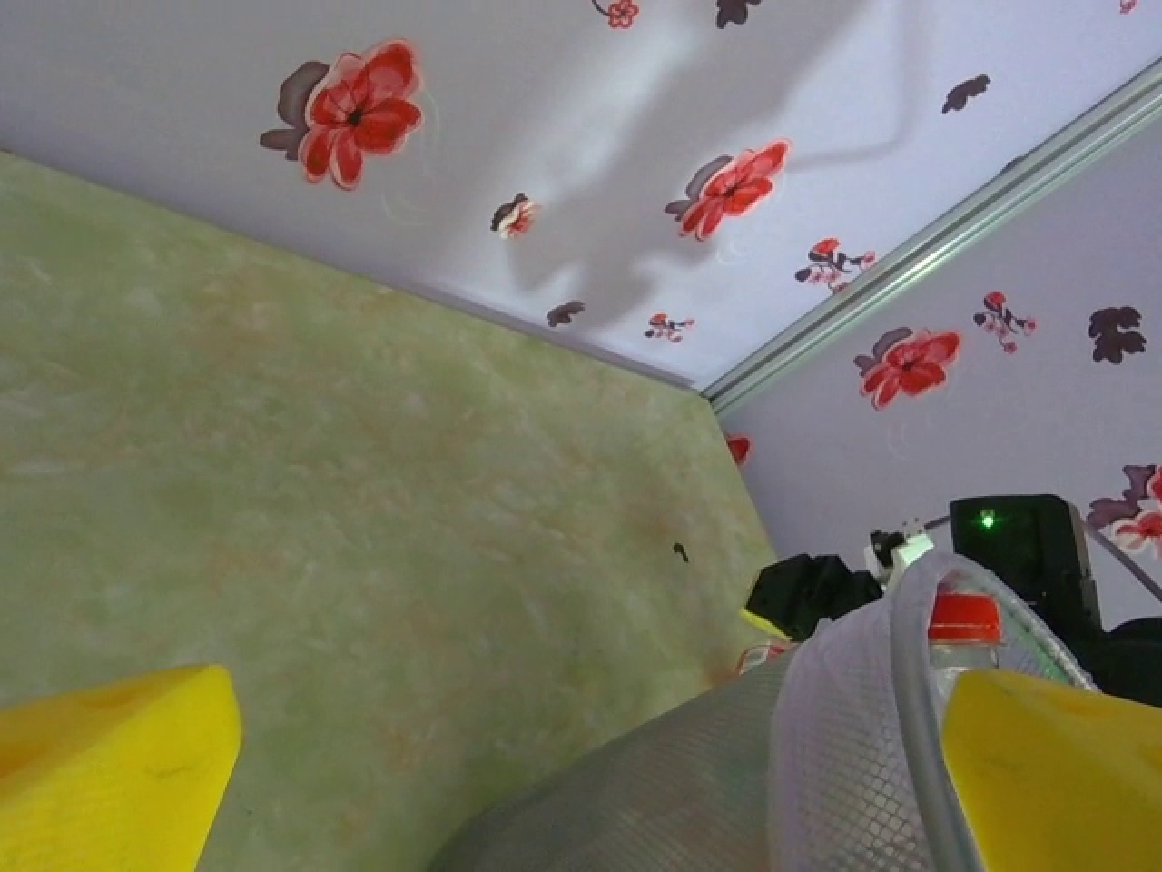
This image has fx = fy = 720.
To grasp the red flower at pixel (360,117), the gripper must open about 7 cm.
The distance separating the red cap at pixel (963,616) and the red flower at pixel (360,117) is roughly 46 cm.
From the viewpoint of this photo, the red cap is 28 cm away.
